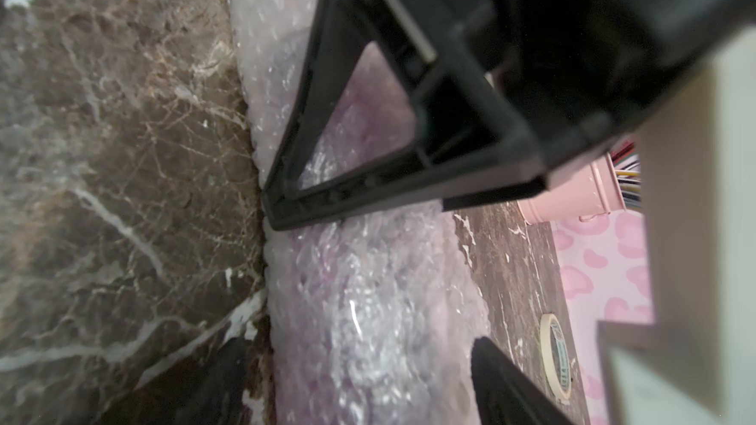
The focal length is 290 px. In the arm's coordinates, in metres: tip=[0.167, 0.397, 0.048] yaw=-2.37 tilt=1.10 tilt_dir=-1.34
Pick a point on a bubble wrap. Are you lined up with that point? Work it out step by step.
Bubble wrap: pixel (378, 312)
Where the gripper would land if lowered straight down: (359, 353)
Offset right in the picture ~ 0.001 m
Offset up in the picture ~ 0.011 m
Picture right, in the arm's axes = (cos(yaw), sin(yaw)) = (cos(-2.37), sin(-2.37)) = (-0.717, -0.697)
Picture up, in the arm's axes = (-sin(yaw), cos(yaw)) = (0.697, -0.717)
Move = offset right * picture right + offset up * picture up = 0.001 * (-0.717, -0.697) + 0.011 * (0.697, -0.717) = (0.007, -0.009) m
Goal = tip + move = (0.167, 0.397) + (0.007, -0.009) = (0.174, 0.388) m
Distance to move = sqrt(0.007**2 + (-0.009)**2) = 0.011 m
Lined up (within 0.02 m)? 0.011 < 0.02, so yes
